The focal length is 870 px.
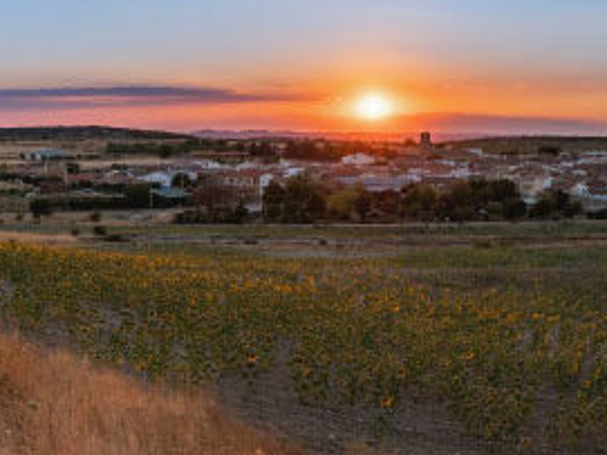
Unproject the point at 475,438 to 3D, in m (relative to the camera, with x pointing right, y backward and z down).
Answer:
(2.62, -12.98, 3.20)

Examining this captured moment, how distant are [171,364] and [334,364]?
320 centimetres

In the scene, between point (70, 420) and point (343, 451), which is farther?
point (343, 451)

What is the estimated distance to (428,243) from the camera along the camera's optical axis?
65637 millimetres

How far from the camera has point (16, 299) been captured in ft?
59.7

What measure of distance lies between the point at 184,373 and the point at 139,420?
6466 mm

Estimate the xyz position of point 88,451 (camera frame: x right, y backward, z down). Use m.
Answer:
(-1.37, -5.51, 1.43)

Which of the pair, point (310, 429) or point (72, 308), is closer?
point (310, 429)

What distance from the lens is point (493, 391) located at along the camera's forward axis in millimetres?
14123

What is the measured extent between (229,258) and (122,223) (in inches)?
1429

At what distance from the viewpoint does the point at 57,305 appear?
18821mm

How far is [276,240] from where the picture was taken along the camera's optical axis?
63.7 metres

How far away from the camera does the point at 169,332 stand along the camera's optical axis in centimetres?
1776

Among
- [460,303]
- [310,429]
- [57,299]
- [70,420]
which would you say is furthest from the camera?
[460,303]

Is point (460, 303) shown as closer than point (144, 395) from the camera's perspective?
No

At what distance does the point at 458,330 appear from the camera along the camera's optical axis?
20250 millimetres

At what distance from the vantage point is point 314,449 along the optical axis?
11.4 meters

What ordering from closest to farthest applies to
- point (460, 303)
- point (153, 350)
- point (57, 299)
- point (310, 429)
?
1. point (310, 429)
2. point (153, 350)
3. point (57, 299)
4. point (460, 303)

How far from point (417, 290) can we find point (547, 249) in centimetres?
2938

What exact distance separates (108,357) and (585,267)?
33.4m

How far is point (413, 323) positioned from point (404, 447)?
8432 millimetres

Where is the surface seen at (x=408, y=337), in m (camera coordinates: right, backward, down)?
(2.33, -18.99, 2.43)

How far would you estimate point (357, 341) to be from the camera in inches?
718
